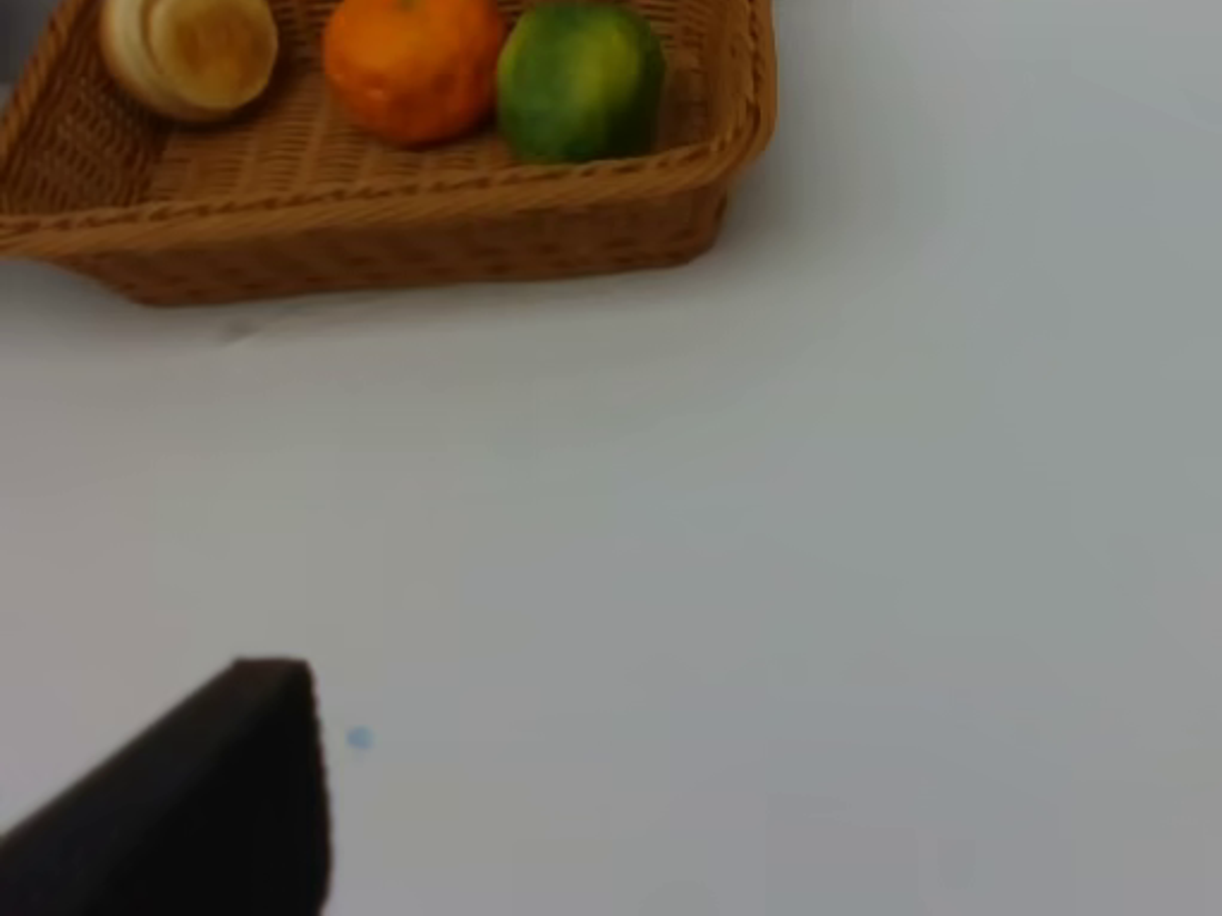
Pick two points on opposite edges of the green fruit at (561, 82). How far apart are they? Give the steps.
Actual size ≈ 6.3 cm
Edge pixels: (498, 82), (663, 82)
Size in the image = 663 - 498 = 165 px
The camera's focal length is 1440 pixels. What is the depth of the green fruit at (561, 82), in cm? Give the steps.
Depth = focal length × actual size / size in the image = 1440 × 6.3 / 165 = 55.0 cm
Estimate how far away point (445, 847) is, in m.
0.40
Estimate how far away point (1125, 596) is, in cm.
43.8
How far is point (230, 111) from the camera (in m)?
0.61
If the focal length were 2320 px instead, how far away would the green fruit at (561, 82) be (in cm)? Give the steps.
Depth = focal length × actual size / size in the image = 2320 × 6.3 / 165 = 88.6 cm
